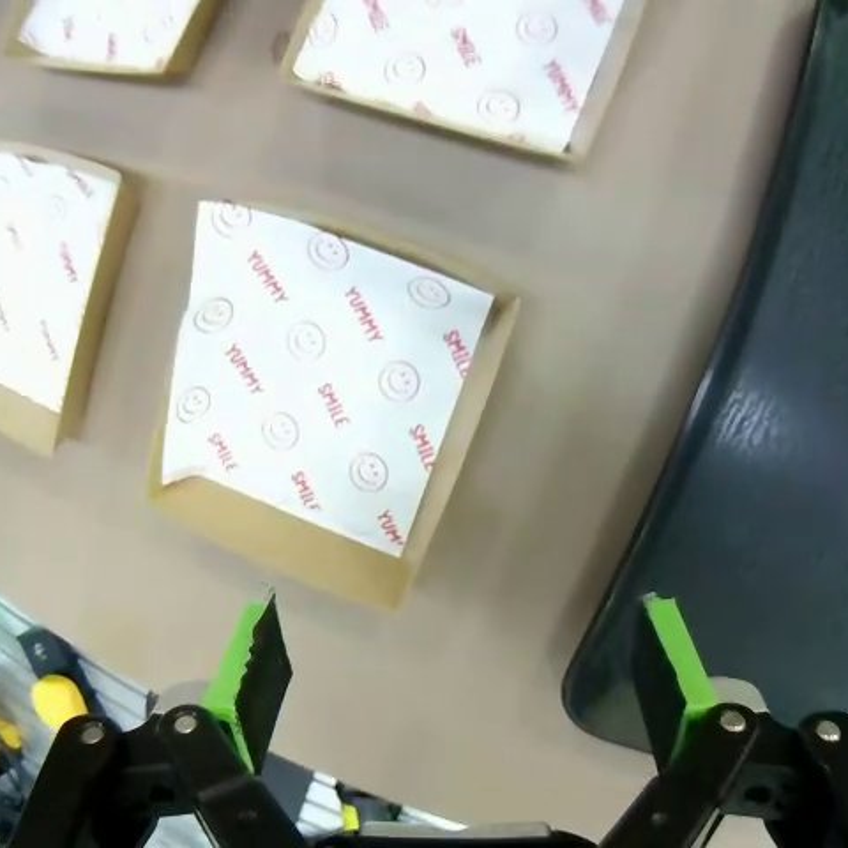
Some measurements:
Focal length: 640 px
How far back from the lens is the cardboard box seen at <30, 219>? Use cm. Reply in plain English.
The cardboard box seen at <30, 219> is at a depth of 28.6 centimeters.
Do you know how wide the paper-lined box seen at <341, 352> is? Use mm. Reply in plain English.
The estimated width of the paper-lined box seen at <341, 352> is 133 millimeters.
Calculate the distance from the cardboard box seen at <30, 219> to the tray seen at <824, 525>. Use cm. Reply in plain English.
Between the cardboard box seen at <30, 219> and the tray seen at <824, 525>, the distance is 43.1 centimeters.
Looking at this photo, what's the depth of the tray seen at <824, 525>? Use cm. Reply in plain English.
From the lens, the tray seen at <824, 525> is about 25.3 centimeters away.
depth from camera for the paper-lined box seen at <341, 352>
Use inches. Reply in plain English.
From where the picture was taken, the paper-lined box seen at <341, 352> is about 10.9 inches away.
